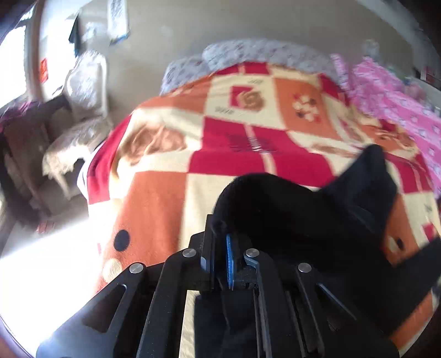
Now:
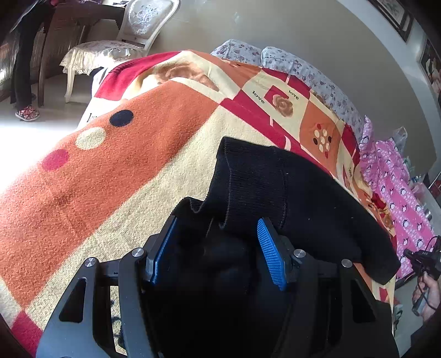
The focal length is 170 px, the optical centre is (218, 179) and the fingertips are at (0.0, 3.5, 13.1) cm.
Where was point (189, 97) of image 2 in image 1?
[159, 182]
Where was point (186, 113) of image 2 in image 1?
[165, 202]
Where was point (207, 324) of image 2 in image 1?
out of view
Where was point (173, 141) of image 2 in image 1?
[169, 240]
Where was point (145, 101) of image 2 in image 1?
[128, 211]
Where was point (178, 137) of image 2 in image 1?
[171, 231]
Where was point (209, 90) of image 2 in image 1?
[174, 156]
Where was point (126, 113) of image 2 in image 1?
[121, 234]
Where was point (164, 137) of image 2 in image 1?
[161, 239]
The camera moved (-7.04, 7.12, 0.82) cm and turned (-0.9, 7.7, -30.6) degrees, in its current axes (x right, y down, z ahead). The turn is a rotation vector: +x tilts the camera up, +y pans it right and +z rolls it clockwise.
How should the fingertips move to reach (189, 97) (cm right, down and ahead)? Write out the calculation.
Match in image 1: (159, 182)
Lens distortion: small
Without the rotation = (159, 182) rotated by (0.9, -7.7, 30.6) degrees = (141, 141)
Shift in x = 141 - 189 = -48 px
Pixels from centre = 141 - 218 = -77 px
Depth = (focal length * move right - pixels from centre * move ahead) / shift = (170 * (-7.04) - (-77) * 0.82) / (-48) = (-1196.8 - (-63.14)) / (-48) = -1133.66 / (-48) = 23.6 cm
Right of the camera ≈ -4.5 cm
Down from the camera ≈ -12.6 cm
From the fingertips = (right, down, depth) - fingertips = (-4.5, -12.6, 23.6) - (0.0, 3.5, 13.1) = (-4.5, -16.1, 10.5) cm
If I closed now, would that point be between the fingertips? no
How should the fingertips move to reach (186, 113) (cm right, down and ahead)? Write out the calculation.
Match in image 1: (165, 202)
Lens distortion: small
Without the rotation = (165, 202) rotated by (0.9, -7.7, 30.6) degrees = (136, 163)
Shift in x = 136 - 186 = -50 px
Pixels from centre = 136 - 218 = -82 px
Depth = (focal length * move right - pixels from centre * move ahead) / shift = (170 * (-7.04) - (-82) * 0.82) / (-50) = (-1196.8 - (-67.24)) / (-50) = -1129.56 / (-50) = 22.6 cm
Right of the camera ≈ -4.6 cm
Down from the camera ≈ -9.5 cm
From the fingertips = (right, down, depth) - fingertips = (-4.6, -9.5, 22.6) - (0.0, 3.5, 13.1) = (-4.6, -13.0, 9.5) cm
If I closed now, would that point be between the fingertips? no
